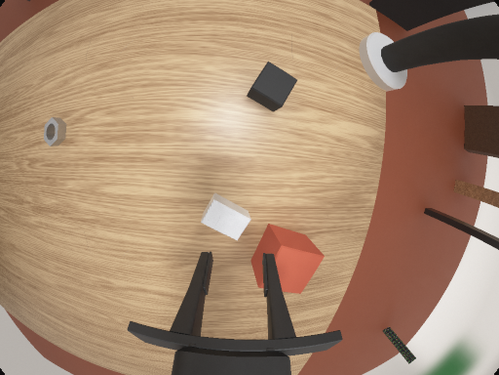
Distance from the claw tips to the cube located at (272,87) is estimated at 0.14 m.
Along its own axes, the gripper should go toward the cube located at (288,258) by 0.05 m right and 0.05 m down.
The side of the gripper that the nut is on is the left.
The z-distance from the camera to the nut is 0.14 m.
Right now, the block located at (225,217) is 0.07 m from the gripper tips.
